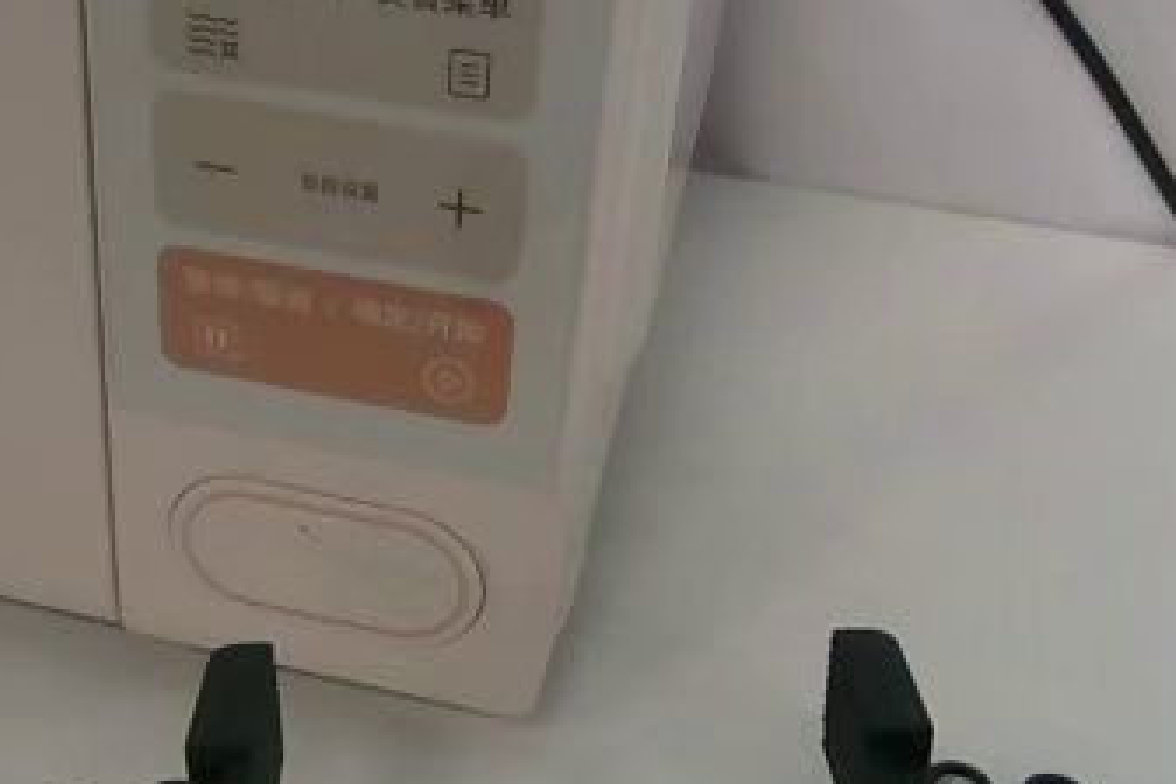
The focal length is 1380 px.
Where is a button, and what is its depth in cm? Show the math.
Pixel: (274, 547)
Opposite edges: (172, 524), (479, 592)
Apparent size = sqrt((479 - 172)^2 + (592 - 524)^2) = 314 px
Real size ≈ 5.5 cm
Distance = focal length * real size / apparent size = 1380 * 5.5 / 314 = 24.2 cm
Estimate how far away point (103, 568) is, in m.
0.249
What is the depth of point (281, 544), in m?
0.236
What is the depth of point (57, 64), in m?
0.206
